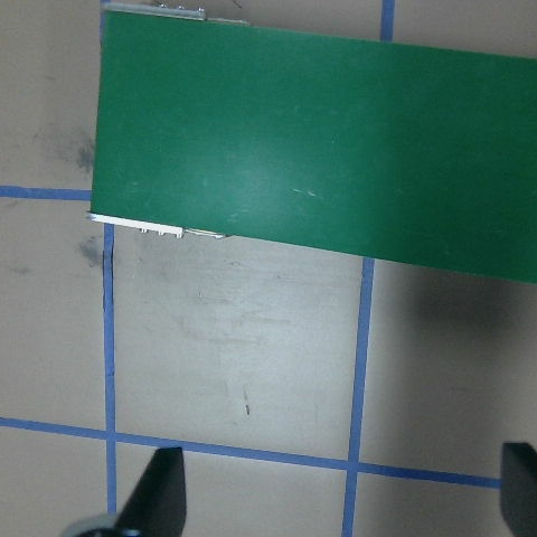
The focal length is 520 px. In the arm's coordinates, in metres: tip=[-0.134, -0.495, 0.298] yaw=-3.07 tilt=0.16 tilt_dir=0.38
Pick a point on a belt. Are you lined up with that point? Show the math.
Belt: pixel (386, 144)
Going straight down, the gripper lands at: (365, 282)
Gap right in the image ≈ 0.015 m
Gap up in the image ≈ 0.113 m
Image right, in the arm's axes = (cos(yaw), sin(yaw)) = (cos(-3.07), sin(-3.07)) = (-0.997, -0.072)
Image up, in the arm's axes = (-sin(yaw), cos(yaw)) = (0.072, -0.997)
Move = gap right · image right + gap up · image up = 0.015 · (-0.997, -0.072) + 0.113 · (0.072, -0.997) = (-0.007, -0.114) m
New position = tip + move = (-0.134, -0.495) + (-0.007, -0.114) = (-0.141, -0.609) m
Length of the move = √((-0.007)² + (-0.114)²) = 0.114 m
Lined up (within 0.02 m)? 0.114 ≥ 0.02, so no
